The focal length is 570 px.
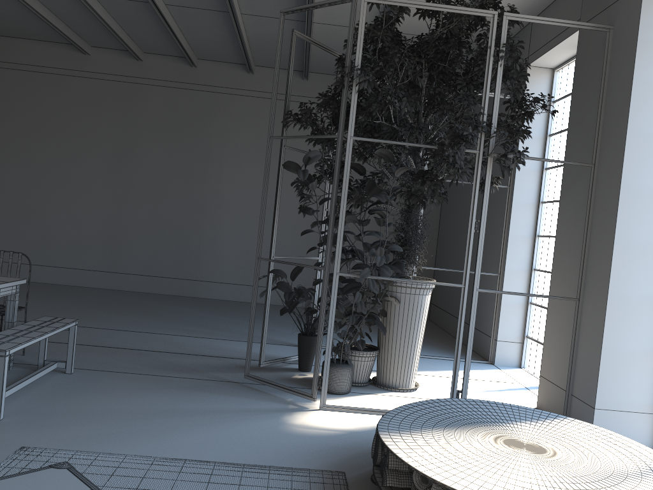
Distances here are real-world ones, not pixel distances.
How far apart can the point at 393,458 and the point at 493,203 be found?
5.36 meters

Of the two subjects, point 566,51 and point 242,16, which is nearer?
point 566,51

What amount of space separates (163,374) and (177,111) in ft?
20.8

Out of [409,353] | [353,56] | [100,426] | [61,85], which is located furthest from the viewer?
[61,85]

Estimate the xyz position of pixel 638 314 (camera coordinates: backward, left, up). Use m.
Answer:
(-4.39, -2.43, -0.54)

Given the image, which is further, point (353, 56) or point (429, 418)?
point (353, 56)

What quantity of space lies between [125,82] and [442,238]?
6.39 m

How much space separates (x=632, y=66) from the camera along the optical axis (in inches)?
171

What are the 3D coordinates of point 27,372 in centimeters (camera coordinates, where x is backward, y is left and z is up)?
(-488, 258, -110)

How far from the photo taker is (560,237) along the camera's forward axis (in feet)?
17.2

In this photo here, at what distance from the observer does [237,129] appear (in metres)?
10.3

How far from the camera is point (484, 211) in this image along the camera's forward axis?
15.4 feet

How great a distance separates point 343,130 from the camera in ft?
15.2

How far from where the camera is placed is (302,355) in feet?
19.1

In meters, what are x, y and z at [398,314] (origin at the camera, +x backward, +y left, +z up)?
(-5.43, -0.69, -0.66)

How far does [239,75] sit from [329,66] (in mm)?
1699

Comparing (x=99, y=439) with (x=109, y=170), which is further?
(x=109, y=170)

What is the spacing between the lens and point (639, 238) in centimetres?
438

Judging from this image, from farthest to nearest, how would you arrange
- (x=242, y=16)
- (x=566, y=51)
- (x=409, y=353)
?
(x=242, y=16)
(x=566, y=51)
(x=409, y=353)

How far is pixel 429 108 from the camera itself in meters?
5.67

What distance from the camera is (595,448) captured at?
333 centimetres

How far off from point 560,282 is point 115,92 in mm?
8385

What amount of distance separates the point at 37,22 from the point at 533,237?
8255 millimetres
